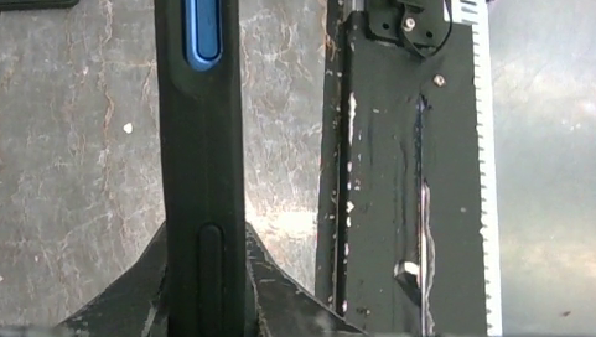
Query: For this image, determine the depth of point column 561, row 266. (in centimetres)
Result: 46.6 cm
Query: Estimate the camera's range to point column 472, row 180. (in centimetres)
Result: 46.1 cm
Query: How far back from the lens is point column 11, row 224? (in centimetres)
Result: 34.0 cm
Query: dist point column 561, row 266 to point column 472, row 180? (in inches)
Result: 3.9 in
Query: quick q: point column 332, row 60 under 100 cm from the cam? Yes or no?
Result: yes
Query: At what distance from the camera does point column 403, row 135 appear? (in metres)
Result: 0.454 m
